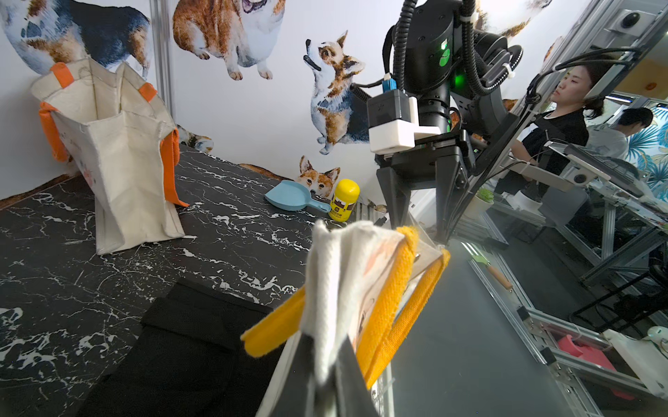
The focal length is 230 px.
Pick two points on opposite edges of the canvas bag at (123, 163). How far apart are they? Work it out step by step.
Real span ≈ 38.8 cm
Endpoints: (83, 59), (153, 241)
Span in the image = √((153 - 83)² + (241 - 59)²) = 195 px
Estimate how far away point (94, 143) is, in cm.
34.8
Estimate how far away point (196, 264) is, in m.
0.486
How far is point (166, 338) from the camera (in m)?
0.359
